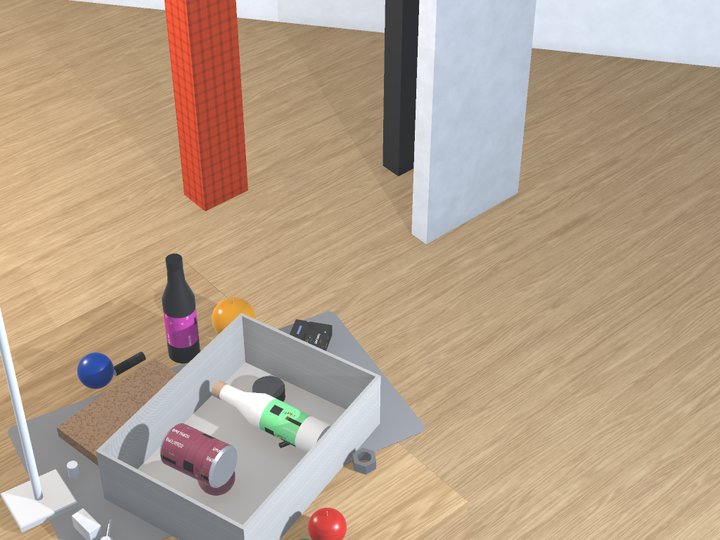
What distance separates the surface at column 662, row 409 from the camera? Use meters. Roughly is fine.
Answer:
It's 3.3 m away.
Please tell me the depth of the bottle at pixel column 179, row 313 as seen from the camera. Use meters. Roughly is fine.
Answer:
Roughly 2.5 m.
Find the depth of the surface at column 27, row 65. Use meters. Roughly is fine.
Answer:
Its depth is about 4.5 m.
